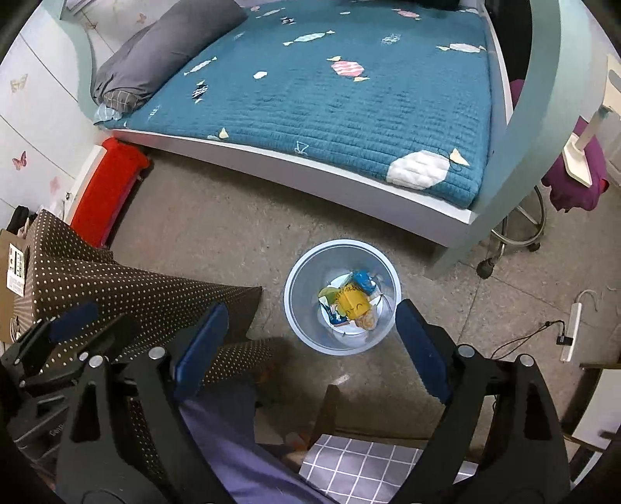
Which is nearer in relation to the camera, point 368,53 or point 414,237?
point 368,53

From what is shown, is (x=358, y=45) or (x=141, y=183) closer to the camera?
(x=358, y=45)

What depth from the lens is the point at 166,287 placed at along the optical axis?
0.372 meters

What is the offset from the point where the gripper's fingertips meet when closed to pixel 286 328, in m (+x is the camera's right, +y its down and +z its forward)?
(-0.088, 0.257, 0.615)

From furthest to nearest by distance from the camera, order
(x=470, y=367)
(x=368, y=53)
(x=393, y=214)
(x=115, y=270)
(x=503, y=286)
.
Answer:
(x=503, y=286)
(x=368, y=53)
(x=393, y=214)
(x=115, y=270)
(x=470, y=367)

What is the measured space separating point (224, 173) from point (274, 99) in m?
0.627

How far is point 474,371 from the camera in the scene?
0.192 feet

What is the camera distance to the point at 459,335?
0.600 m

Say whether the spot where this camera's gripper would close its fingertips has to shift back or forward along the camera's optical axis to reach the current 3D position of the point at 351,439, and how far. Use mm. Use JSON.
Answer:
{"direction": "forward", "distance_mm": 128}

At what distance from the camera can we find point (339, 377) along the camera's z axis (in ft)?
2.138

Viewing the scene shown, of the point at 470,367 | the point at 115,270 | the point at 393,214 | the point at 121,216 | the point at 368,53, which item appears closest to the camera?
the point at 470,367

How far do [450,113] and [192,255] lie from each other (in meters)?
1.013

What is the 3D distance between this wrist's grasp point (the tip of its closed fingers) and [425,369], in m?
0.070

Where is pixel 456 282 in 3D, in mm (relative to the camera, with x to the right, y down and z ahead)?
(455, 140, 655)

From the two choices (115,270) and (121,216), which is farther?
(121,216)

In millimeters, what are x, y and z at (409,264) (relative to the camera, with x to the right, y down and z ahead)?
(307, 83, 715)

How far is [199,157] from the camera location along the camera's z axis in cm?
70.8

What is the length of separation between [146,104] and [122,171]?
512 mm

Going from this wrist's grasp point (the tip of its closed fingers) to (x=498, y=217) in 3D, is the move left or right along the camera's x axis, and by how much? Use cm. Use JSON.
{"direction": "right", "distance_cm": 25.0}

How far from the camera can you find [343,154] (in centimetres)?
39.0

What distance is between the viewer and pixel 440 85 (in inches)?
15.09

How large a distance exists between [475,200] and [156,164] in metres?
1.604

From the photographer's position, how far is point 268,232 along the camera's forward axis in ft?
2.868

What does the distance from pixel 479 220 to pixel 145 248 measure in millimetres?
1338

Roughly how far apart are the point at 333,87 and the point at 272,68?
0.250m

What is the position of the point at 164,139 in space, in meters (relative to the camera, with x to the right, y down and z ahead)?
(-0.529, -0.352, 0.681)

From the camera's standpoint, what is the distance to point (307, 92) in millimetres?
469
